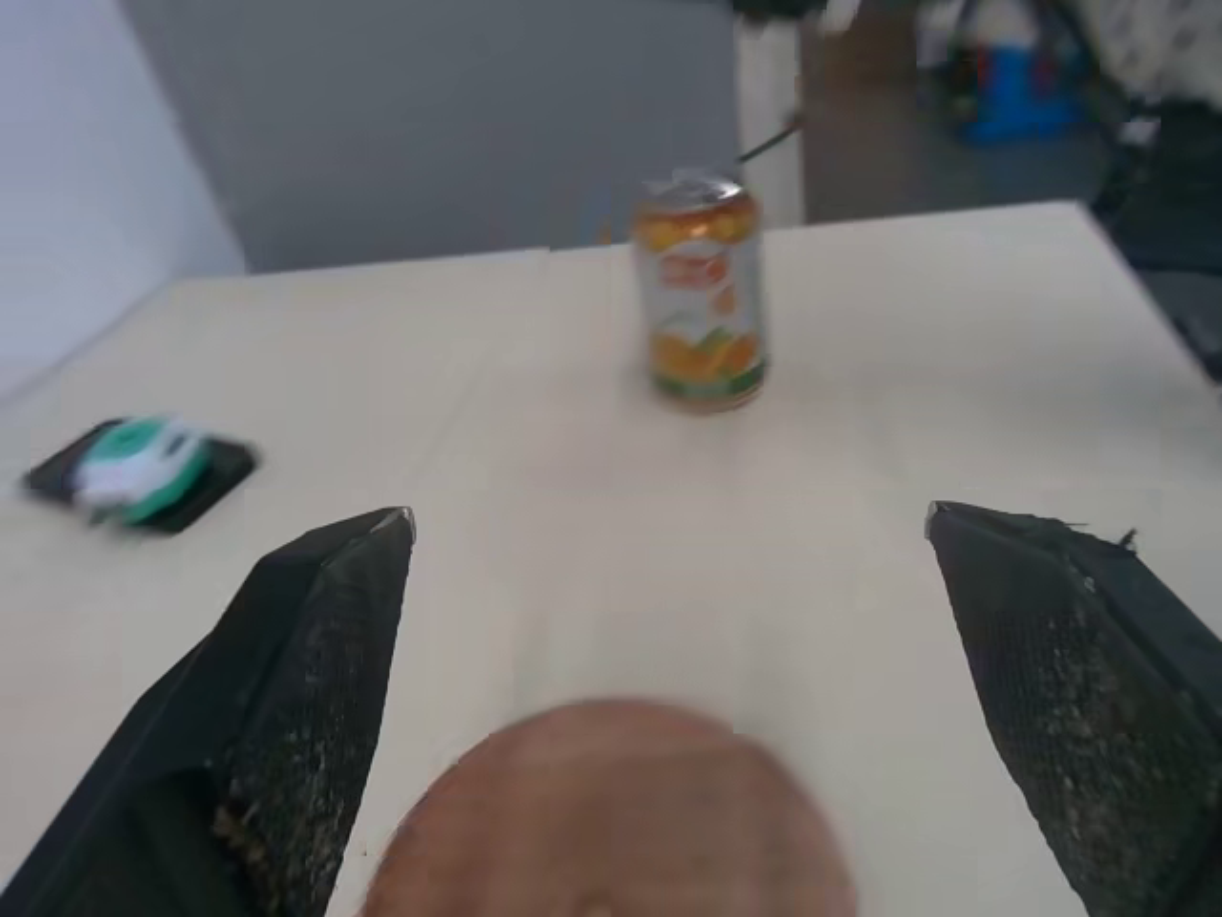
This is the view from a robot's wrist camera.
Measure the can for me, longest side. Measure in mm.

118 mm.

What's the camera depth reading for the can in mm?

368 mm.

In this image, is the can narrower than 30 mm? Write 1 for yes and 0 for no.

0

